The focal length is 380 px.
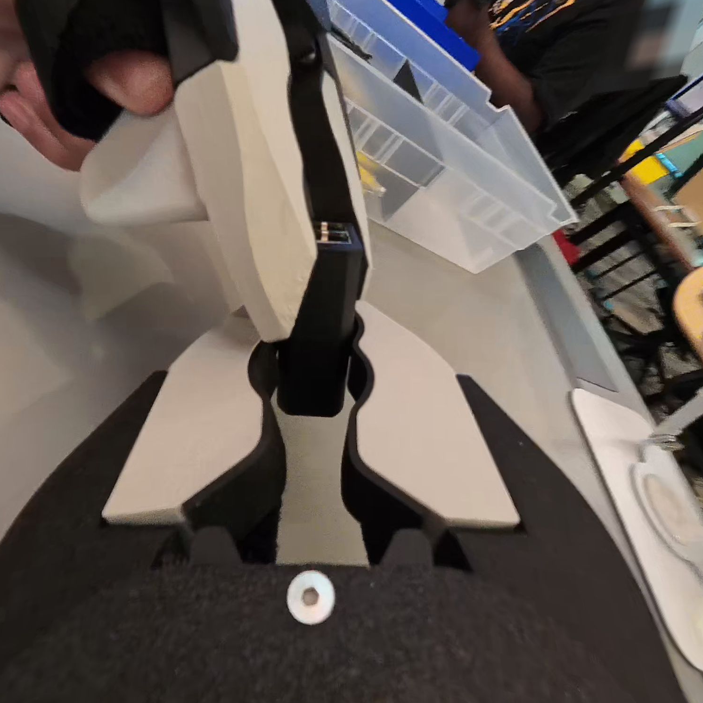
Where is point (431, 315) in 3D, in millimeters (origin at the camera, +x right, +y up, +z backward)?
(67, 32, -337)

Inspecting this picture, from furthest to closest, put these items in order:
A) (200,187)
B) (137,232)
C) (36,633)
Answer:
1. (137,232)
2. (200,187)
3. (36,633)

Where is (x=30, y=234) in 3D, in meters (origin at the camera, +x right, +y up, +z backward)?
(-0.150, 0.055, -0.160)

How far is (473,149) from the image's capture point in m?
0.289

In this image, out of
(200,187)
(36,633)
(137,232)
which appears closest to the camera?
(36,633)

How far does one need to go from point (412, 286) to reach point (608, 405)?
285mm

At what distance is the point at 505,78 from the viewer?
0.980 m

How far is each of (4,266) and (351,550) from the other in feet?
0.665

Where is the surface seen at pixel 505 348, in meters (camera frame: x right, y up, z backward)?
(0.147, 0.004, -0.388)

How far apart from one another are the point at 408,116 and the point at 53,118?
222mm

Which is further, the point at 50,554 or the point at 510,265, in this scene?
the point at 510,265

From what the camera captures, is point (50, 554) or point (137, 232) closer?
point (50, 554)

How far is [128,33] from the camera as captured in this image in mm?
70

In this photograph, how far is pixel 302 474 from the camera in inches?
7.51

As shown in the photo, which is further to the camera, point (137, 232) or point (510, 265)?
point (510, 265)

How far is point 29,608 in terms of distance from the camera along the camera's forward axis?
0.048 metres

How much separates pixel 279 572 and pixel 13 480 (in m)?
0.128

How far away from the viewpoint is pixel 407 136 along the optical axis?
0.917 ft

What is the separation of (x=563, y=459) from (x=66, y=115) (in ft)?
1.284

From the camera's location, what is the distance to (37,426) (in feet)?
0.433

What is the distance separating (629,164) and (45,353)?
4.012ft

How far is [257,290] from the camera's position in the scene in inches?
3.22

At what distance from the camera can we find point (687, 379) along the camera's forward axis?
152.0 cm
